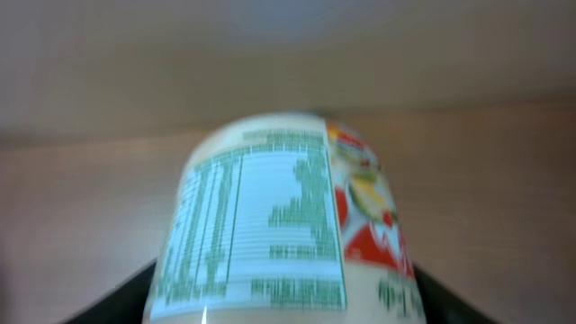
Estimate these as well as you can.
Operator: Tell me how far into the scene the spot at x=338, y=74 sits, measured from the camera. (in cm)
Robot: 28.9
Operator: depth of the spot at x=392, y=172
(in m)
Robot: 0.333
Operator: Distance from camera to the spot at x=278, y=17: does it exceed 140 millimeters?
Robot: yes
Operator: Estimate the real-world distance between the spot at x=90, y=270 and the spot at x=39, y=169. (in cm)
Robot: 23.6
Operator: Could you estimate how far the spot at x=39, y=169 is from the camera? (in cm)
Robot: 48.9
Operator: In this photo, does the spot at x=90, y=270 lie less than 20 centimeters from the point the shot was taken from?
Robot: no
